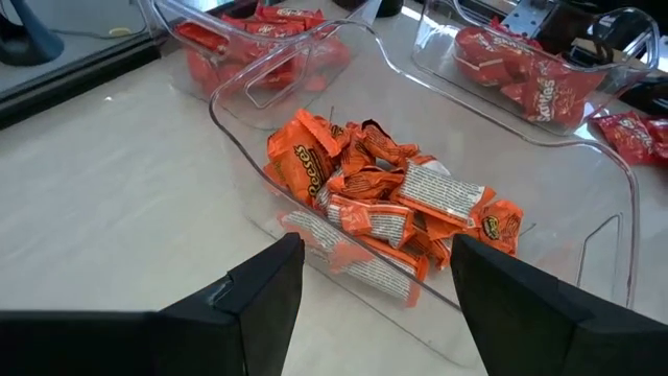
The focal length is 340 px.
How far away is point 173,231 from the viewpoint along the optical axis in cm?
26.3

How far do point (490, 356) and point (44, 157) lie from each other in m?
0.354

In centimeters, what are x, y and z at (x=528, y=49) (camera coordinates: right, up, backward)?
(21.4, 15.8, -37.3)

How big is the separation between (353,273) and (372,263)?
1.8cm

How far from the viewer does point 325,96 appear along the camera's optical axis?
0.384 meters

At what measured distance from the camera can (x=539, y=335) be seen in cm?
6.3

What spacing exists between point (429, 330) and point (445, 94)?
296 mm

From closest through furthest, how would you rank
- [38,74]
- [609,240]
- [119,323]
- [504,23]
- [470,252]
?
[119,323] < [470,252] < [609,240] < [38,74] < [504,23]

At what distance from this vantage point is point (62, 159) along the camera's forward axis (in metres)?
0.283

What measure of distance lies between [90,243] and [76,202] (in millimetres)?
42

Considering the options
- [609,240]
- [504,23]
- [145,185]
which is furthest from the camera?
[504,23]

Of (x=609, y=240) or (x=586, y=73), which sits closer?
(x=609, y=240)

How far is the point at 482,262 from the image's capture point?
0.274 ft

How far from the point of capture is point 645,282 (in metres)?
0.309

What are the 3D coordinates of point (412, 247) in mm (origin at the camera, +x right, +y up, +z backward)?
(61, -44, -272)

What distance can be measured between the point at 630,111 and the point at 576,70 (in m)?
0.203

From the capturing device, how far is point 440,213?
0.256m

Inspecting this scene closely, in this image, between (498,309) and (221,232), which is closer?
(498,309)

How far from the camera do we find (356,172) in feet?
0.916

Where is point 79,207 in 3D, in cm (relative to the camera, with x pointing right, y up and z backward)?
(-20.1, -1.2, -26.2)

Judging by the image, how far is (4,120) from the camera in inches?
11.34

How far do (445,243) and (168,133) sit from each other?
0.879ft

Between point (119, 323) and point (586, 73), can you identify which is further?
point (586, 73)
